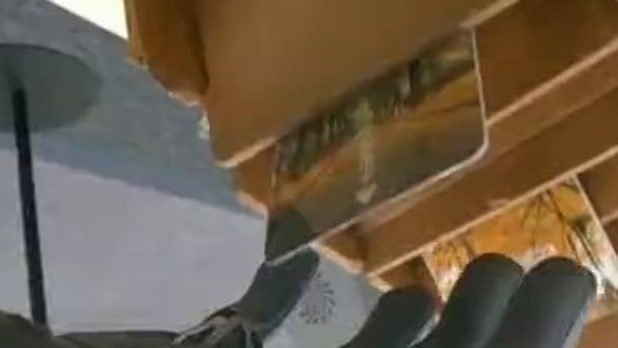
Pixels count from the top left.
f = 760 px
How far off is the surface at (x=400, y=83) from whoever took this picture?
approx. 0.165 meters
Is the surface at (x=284, y=13) out past 0.26 meters from the camera?
no
How far away does the surface at (x=585, y=129) sit from the point where this was shot?
approx. 0.190 meters
Depth-wise, which is further back, the surface at (x=337, y=190) or the surface at (x=580, y=224)?
the surface at (x=580, y=224)
